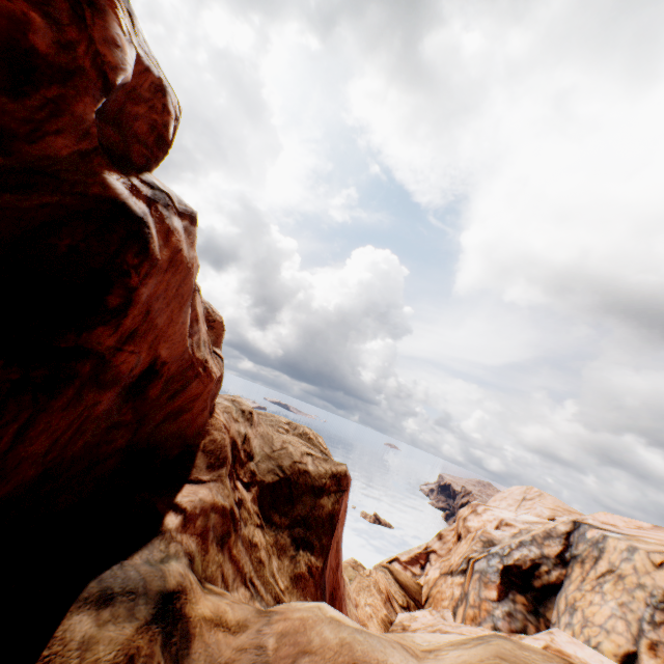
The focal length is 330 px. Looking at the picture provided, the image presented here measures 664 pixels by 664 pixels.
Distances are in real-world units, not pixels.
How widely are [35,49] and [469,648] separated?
9982 millimetres

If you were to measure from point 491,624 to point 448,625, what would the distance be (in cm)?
242

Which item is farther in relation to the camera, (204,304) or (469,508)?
(469,508)

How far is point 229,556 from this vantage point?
7820 millimetres

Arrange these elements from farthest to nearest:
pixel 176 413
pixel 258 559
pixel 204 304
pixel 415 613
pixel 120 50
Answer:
pixel 415 613 → pixel 204 304 → pixel 258 559 → pixel 176 413 → pixel 120 50

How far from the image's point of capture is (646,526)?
21.4 meters

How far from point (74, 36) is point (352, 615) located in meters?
19.1

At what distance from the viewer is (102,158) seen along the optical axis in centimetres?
488

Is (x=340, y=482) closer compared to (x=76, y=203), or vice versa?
(x=76, y=203)

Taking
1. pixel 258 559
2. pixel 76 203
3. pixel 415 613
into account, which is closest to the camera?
pixel 76 203

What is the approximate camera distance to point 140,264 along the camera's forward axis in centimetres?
521

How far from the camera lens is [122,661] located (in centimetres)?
394

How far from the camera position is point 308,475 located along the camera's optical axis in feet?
42.9

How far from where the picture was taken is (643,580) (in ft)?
52.0

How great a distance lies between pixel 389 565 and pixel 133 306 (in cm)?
3602

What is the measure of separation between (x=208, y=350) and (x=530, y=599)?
2469 cm

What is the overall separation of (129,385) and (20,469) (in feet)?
6.83

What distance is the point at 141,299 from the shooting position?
5.55m

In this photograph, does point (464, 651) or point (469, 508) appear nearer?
point (464, 651)

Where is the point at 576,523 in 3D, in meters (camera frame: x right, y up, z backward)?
(16.06, -12.59, -21.83)

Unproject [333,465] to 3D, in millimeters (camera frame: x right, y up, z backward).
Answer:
(67, -5747, -14312)

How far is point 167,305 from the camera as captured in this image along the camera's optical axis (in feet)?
21.6

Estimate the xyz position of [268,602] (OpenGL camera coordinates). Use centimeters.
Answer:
(-160, -678, -833)
